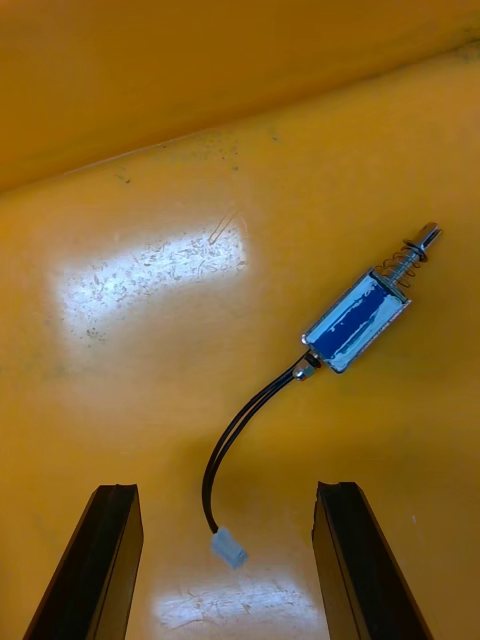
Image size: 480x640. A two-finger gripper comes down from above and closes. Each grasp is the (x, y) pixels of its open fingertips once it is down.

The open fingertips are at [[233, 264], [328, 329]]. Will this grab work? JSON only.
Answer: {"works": false, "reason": "finger_hits_object"}

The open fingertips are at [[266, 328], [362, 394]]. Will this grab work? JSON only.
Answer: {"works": true}

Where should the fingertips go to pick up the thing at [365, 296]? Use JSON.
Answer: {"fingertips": [[314, 268], [404, 354]]}

